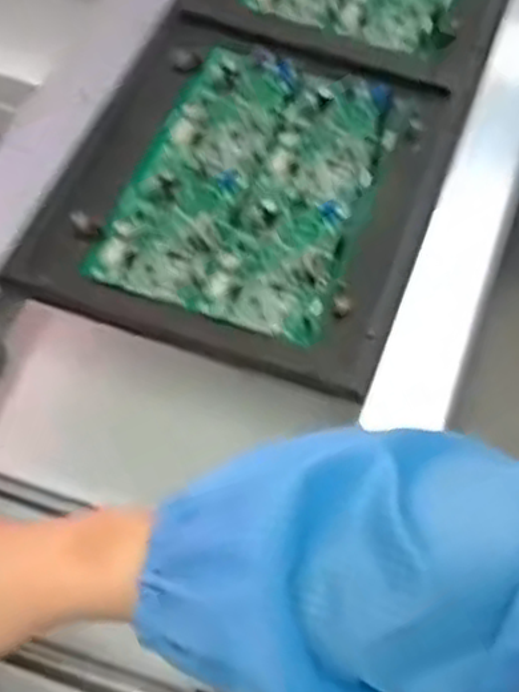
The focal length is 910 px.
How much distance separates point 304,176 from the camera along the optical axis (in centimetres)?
61.9

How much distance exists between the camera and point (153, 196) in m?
0.61

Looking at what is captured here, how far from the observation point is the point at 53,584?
40.9 centimetres

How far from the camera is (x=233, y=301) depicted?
22.29 inches

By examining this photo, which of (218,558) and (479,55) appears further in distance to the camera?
(479,55)

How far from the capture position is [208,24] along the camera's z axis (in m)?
0.69

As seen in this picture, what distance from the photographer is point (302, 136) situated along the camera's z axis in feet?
2.07

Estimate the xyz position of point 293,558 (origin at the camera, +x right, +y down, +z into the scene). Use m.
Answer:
(0.014, 0.089, 0.379)

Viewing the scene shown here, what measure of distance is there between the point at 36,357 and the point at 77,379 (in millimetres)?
33

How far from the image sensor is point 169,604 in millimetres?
392

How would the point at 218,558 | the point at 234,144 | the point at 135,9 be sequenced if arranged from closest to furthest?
the point at 218,558 → the point at 234,144 → the point at 135,9

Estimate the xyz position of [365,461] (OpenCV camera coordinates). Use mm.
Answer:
(48, 52, 409)

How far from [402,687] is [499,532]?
8.3 centimetres

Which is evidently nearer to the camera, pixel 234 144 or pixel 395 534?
pixel 395 534

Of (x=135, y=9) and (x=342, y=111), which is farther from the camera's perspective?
(x=135, y=9)

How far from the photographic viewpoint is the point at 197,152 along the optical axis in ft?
2.06

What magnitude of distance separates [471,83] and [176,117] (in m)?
0.21

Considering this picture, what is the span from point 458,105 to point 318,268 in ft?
0.58

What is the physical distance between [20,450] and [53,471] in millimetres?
28

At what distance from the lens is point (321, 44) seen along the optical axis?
677 millimetres

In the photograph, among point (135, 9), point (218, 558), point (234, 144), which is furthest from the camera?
point (135, 9)

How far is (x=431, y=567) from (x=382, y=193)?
0.31 metres

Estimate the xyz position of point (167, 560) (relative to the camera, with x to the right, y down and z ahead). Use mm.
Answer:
(-40, 94, 398)
